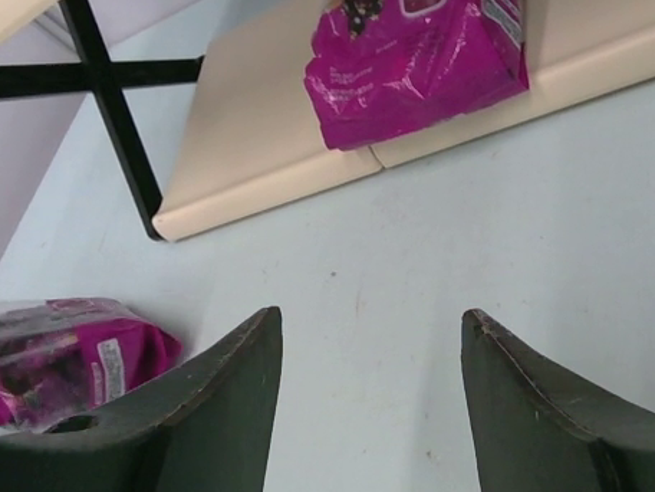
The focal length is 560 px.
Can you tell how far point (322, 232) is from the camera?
Point (322, 232) sits about 41.1cm away.
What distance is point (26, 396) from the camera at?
Approximately 35.4cm.
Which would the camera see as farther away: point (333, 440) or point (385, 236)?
Point (385, 236), by depth.
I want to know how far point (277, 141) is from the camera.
About 45.7cm.
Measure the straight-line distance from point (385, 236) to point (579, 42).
Best guess: 16.5cm.
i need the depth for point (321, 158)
Depth: 41.2cm.
